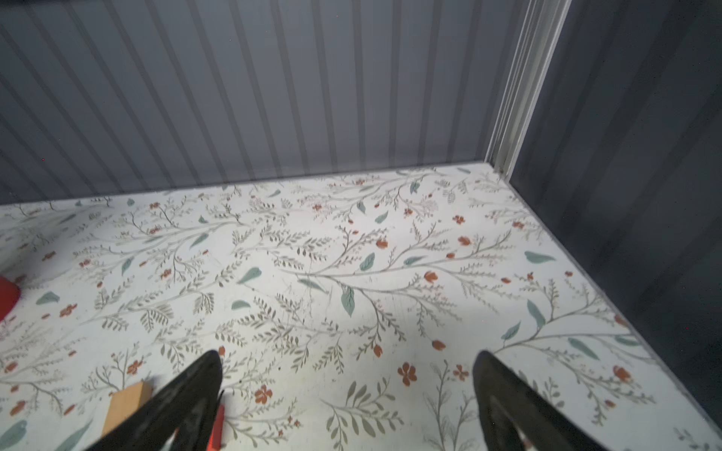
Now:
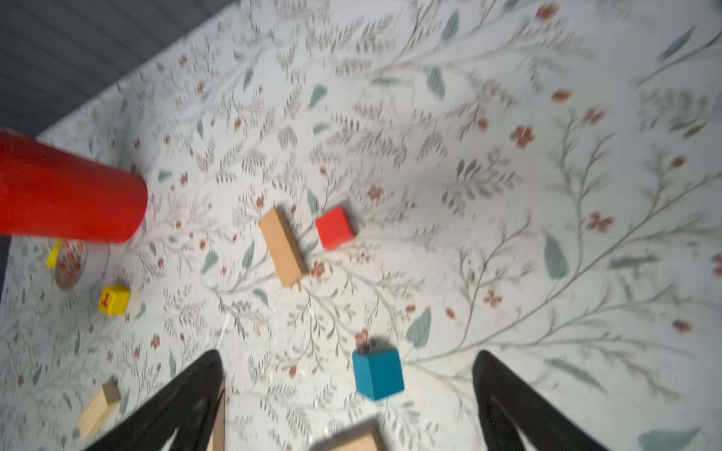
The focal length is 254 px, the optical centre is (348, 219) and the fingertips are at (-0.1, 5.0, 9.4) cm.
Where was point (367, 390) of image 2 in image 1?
out of view
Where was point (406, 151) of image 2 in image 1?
[308, 355]
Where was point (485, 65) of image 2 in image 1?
[386, 300]
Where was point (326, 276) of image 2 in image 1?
out of view
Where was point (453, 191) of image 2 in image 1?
[339, 417]
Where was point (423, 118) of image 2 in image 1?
[330, 327]
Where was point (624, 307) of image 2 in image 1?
out of view
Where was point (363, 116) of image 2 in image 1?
[281, 308]
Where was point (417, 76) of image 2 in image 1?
[335, 289]
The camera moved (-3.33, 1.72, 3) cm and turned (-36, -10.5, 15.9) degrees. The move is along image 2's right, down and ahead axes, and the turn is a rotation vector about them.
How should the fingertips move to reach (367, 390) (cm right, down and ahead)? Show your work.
In image 1: out of view, so can't triangulate
Depth: about 20.0 cm
Right of the camera: about 1.6 cm
Down from the camera: about 12.6 cm
From the fingertips = (right, down, depth) - fingertips = (1.6, 12.6, 20.0) - (-0.1, 5.0, 9.4) = (1.7, 7.6, 10.6) cm
Would the fingertips close on that exact spot? no
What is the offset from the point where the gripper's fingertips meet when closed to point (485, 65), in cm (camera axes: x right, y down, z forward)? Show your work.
In image 1: (386, 300)
Lens distortion: small, but non-square pixels can throw off triangulation
Depth: about 22.7 cm
Right of the camera: about 12.4 cm
Down from the camera: about -13.0 cm
From the fingertips = (right, down, depth) - fingertips = (12.4, -13.0, 22.7) - (-0.1, 5.0, 9.4) = (12.5, -18.0, 13.3) cm
Would the fingertips close on that exact spot? no
